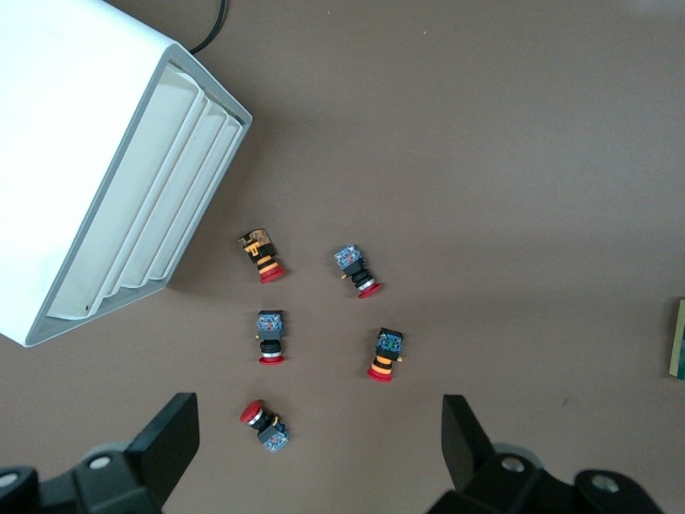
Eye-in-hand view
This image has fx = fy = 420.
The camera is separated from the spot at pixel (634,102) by 59.7 cm.
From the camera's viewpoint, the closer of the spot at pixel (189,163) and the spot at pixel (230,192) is the spot at pixel (189,163).
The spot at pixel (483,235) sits 62.1 cm from the camera.
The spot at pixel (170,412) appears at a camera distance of 13.3 cm.
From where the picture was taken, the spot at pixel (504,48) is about 58.7 cm away.
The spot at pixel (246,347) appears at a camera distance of 64.2 cm.
